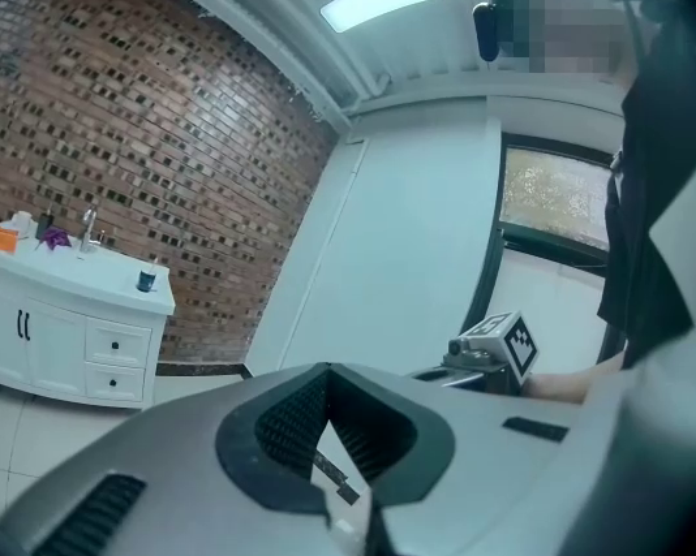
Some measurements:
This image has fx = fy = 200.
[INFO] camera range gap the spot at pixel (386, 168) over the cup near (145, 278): 0.727 meters
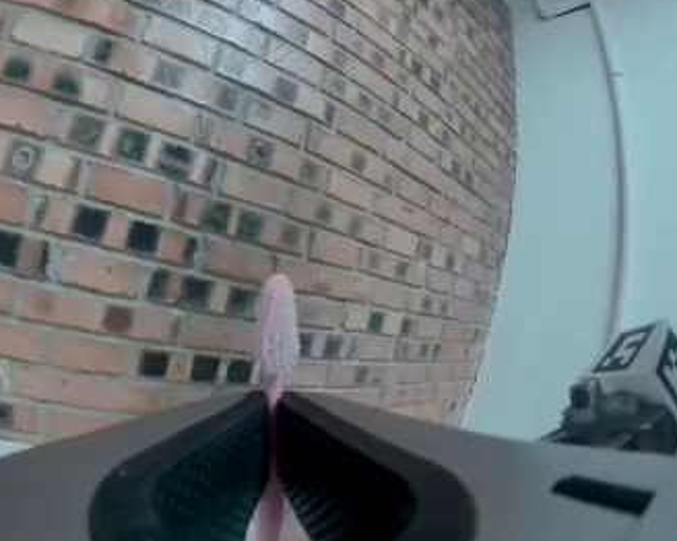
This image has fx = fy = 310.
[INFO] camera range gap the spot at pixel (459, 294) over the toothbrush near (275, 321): 0.807 meters
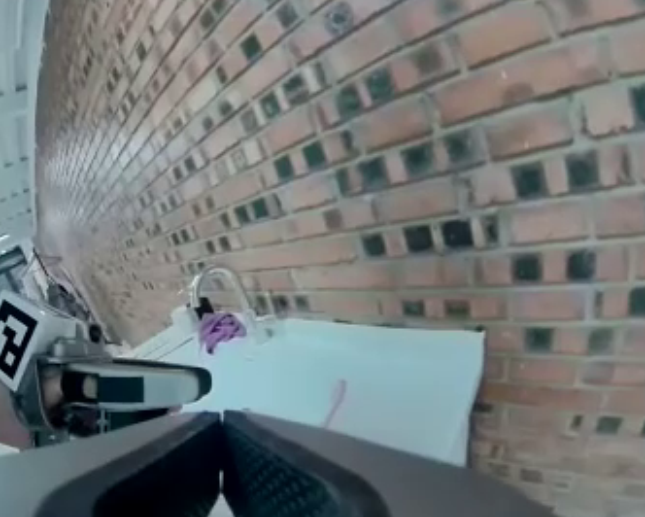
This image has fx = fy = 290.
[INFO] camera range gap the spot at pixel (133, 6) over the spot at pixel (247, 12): 0.105 meters
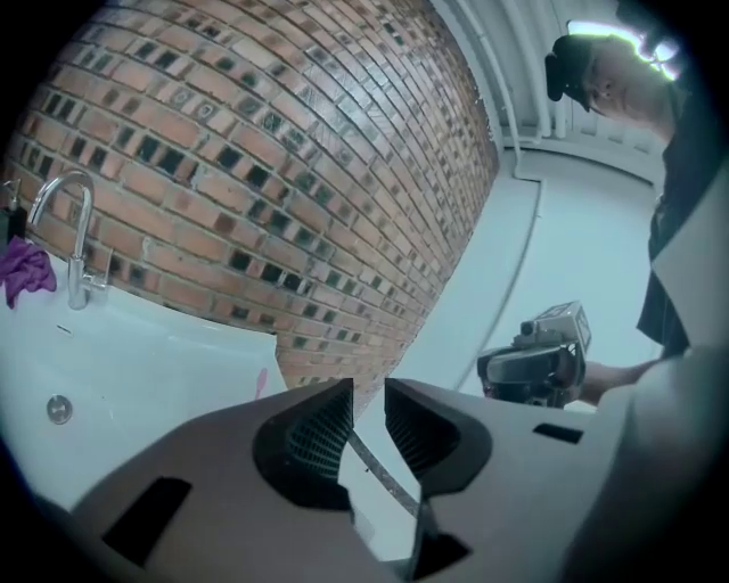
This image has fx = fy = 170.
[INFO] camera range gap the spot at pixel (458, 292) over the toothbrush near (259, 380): 0.694 meters
